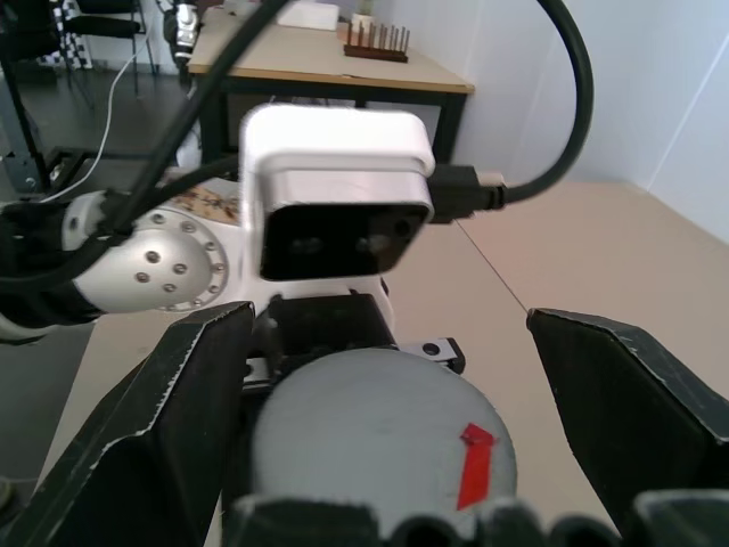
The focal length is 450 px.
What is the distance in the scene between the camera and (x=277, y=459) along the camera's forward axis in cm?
8.1

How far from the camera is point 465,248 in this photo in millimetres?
548

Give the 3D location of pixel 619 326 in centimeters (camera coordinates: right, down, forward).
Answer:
(4.5, 0.9, 7.8)

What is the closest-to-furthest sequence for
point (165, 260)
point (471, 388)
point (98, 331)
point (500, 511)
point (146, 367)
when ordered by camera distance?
point (500, 511) → point (146, 367) → point (471, 388) → point (165, 260) → point (98, 331)

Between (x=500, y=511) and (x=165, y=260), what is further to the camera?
(x=165, y=260)

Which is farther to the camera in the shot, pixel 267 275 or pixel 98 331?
pixel 98 331

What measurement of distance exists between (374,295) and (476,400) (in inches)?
2.76

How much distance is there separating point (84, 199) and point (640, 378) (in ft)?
0.700

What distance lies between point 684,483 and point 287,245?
89 millimetres

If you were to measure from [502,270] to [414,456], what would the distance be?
466 mm

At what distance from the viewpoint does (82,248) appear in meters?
0.167

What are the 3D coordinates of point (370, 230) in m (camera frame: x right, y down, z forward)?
(0.003, -0.011, 0.115)

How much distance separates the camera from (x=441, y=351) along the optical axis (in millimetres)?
146

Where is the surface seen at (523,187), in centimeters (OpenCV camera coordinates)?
(5.1, -2.8, 14.2)

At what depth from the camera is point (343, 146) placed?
0.343 feet

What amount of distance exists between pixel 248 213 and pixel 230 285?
0.308 feet

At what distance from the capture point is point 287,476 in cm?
7.9

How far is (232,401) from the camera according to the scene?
0.277 feet

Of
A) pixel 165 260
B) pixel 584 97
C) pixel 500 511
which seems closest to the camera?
pixel 500 511

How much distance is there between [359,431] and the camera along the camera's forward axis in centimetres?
8.3

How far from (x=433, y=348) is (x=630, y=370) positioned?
0.081 metres

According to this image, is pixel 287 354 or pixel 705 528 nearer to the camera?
pixel 705 528

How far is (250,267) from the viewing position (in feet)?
0.480
